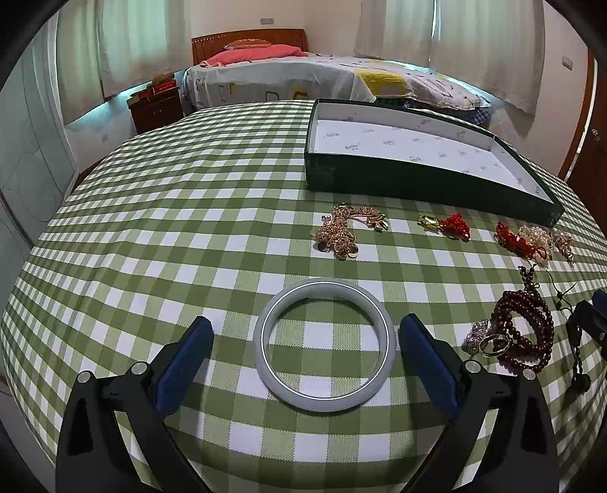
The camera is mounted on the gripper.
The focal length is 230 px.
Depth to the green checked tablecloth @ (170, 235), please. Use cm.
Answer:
15.8 centimetres
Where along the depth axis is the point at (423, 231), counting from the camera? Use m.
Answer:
0.161 metres
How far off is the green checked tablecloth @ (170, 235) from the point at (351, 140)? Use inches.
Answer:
9.1 inches
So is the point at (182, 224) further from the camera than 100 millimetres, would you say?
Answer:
yes
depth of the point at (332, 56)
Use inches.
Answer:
70.0 inches
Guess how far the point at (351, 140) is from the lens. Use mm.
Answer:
262 millimetres
